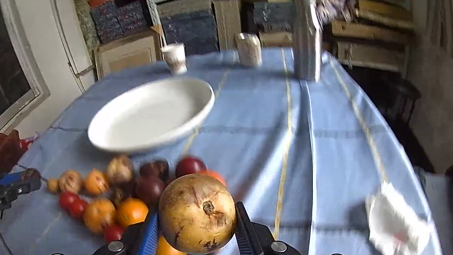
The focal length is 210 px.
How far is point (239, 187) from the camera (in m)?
0.244
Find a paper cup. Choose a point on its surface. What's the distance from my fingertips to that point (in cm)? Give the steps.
Where the fingertips would meet: at (200, 212), depth: about 12.9 cm
Paper cup: at (175, 58), depth: about 57.0 cm
Ahead = object depth - fingertip depth = 57.0 - 12.9 = 44.1 cm
Right of the fingertips: about -6.9 cm
Down from the fingertips: about -32.3 cm
Straight-line distance = sqrt(ahead^2 + right^2 + down^2) = sqrt(44.1^2 + (-6.9)^2 + (-32.3)^2) = 55.1 cm
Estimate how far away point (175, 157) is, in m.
0.308
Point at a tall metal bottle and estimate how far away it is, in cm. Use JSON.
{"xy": [308, 40], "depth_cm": 35.5}
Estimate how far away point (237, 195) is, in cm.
23.5
